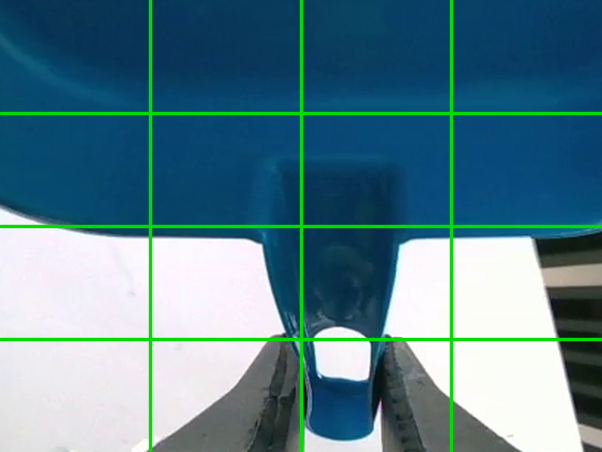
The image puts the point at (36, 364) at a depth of 68.2 centimeters.
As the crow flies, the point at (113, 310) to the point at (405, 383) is 65.2 centimeters.
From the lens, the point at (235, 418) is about 9.0 centimeters away.
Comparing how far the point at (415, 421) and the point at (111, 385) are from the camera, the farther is the point at (111, 385).
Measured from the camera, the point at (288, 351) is 12.4 centimeters away.
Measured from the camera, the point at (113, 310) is 71.3 centimeters away.
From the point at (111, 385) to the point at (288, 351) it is 62.4 centimeters.
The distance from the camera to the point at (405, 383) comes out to 10.3 centimeters.
